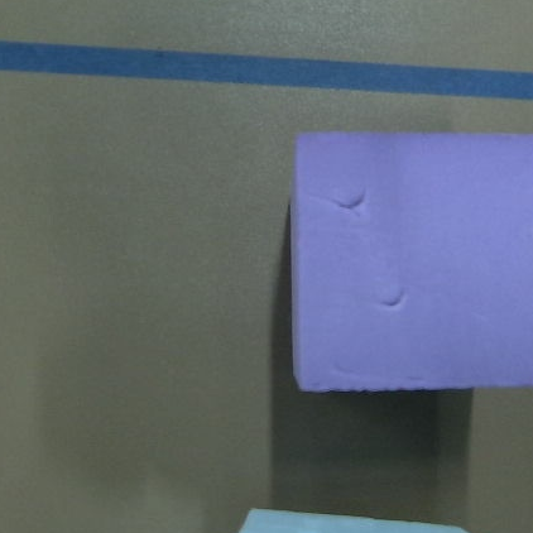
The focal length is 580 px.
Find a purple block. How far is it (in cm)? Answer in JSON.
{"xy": [428, 260], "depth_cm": 13.6}
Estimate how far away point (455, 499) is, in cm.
19.0
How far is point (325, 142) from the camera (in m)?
0.138
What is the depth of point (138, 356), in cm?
18.8
